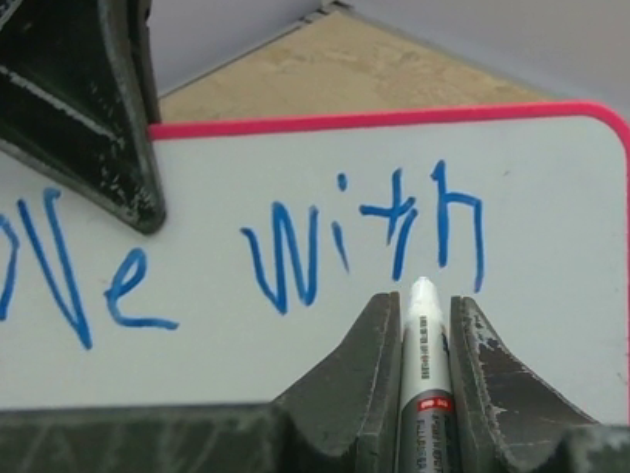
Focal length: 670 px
Seen from the camera, pixel (267, 8) lies at a depth of 86.8 centimetres.
The distance of pixel (257, 275) from pixel (445, 232) is about 7.6 centimetres.
Measured from the camera, pixel (524, 31) is 68.5 centimetres away.
Pixel (335, 224) is at a depth of 26.7 centimetres.
